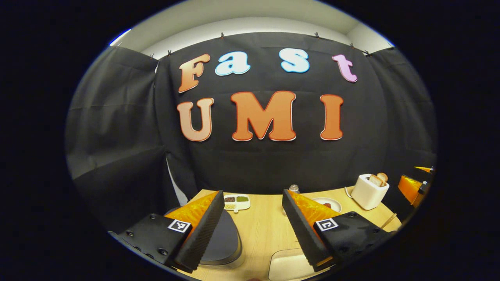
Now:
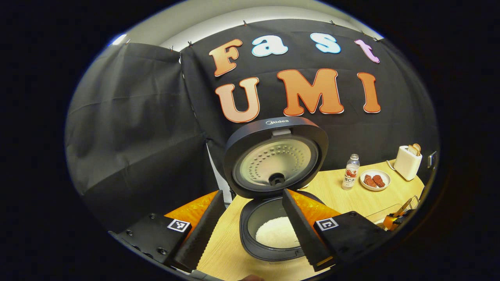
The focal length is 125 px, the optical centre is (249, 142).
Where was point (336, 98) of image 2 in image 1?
[288, 125]
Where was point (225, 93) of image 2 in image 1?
[185, 110]
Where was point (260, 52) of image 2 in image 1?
[222, 71]
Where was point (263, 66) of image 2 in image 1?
[221, 86]
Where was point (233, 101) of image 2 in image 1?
[190, 119]
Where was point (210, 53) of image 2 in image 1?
[180, 66]
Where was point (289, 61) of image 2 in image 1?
[247, 81]
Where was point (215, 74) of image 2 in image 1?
[179, 90]
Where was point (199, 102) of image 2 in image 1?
[163, 115]
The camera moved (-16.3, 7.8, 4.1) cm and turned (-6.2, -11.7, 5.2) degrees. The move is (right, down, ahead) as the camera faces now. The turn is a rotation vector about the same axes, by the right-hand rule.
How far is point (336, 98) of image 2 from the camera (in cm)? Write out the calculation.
In image 1: (288, 125)
Lens distortion: too large to triangulate
Depth ≈ 54.6 cm
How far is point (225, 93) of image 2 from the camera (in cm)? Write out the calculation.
In image 1: (185, 110)
Lens distortion: too large to triangulate
Depth ≈ 83.1 cm
